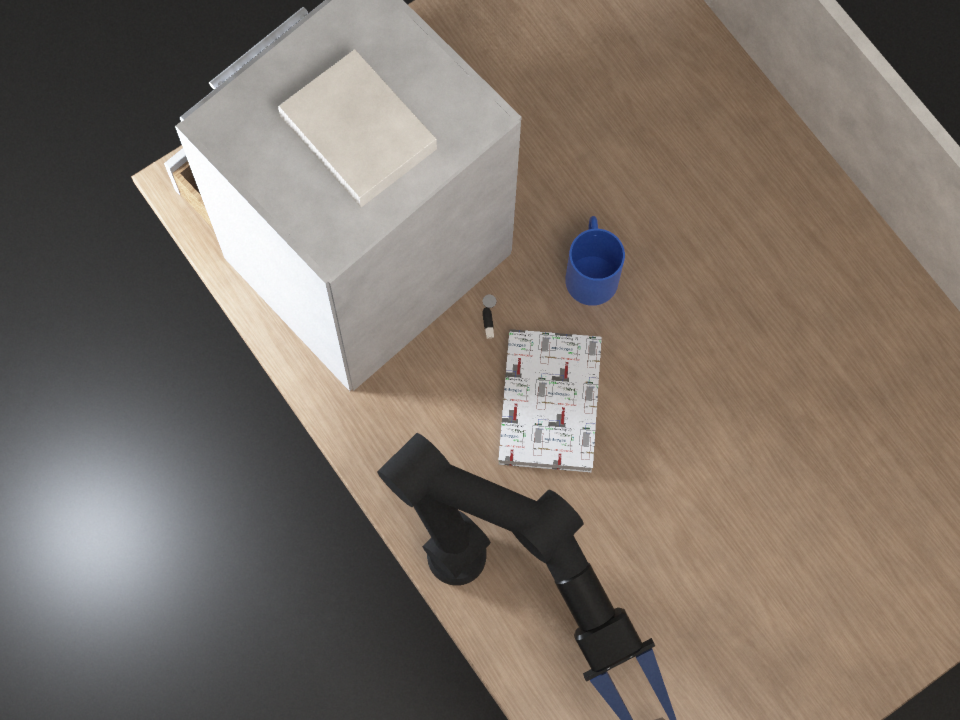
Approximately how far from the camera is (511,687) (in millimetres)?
2523

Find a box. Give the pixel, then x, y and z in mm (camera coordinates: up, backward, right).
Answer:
(357, 128), at (290, -2212, -154)

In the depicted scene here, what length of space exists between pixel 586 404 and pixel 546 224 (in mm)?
304

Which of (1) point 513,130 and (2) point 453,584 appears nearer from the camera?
(1) point 513,130

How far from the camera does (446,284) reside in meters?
2.58

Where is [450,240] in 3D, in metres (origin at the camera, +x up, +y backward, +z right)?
(0.164, -2.425, -0.041)

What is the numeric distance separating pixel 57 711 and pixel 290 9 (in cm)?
142.2

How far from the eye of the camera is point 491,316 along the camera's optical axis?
2.67 m

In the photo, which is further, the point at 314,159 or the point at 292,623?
the point at 292,623

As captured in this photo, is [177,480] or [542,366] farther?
[177,480]

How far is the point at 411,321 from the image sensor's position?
8.506 ft

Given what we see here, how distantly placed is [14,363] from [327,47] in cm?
127.4

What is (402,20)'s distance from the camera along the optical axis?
90.27 inches

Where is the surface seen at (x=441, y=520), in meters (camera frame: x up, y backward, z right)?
(-0.215, -2.363, -0.052)

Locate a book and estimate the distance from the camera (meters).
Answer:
(550, 401), 2.617 meters

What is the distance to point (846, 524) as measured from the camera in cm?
259.7

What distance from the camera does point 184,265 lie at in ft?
10.97

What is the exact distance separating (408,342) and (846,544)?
716 mm

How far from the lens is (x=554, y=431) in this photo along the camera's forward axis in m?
2.60
